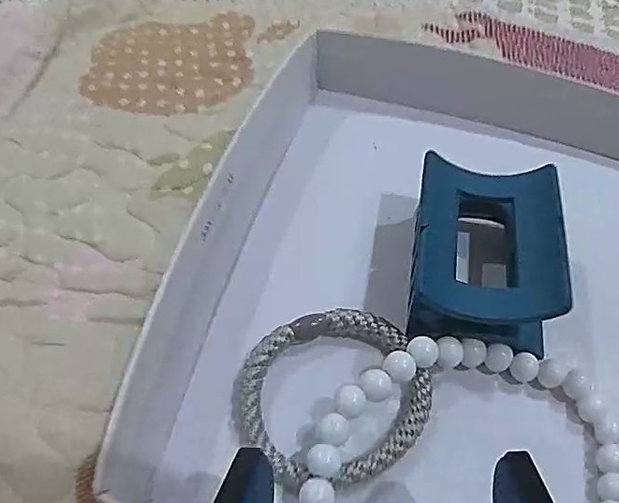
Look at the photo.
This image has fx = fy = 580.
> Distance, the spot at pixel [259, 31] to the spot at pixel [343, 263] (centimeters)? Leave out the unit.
18
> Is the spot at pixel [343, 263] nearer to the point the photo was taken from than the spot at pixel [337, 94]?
yes
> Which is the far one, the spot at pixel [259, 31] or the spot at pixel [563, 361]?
spot at pixel [259, 31]
